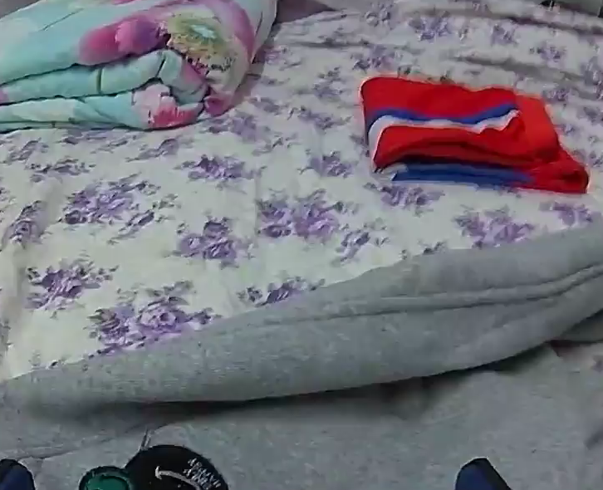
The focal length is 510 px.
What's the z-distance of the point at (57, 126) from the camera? 52.9 centimeters
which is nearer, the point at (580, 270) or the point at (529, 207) the point at (580, 270)
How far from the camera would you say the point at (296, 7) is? 85.4 centimeters
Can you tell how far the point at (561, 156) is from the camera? 47.5 centimeters
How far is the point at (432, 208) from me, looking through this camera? 42.2 centimeters
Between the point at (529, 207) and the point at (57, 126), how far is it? 49.9 centimeters
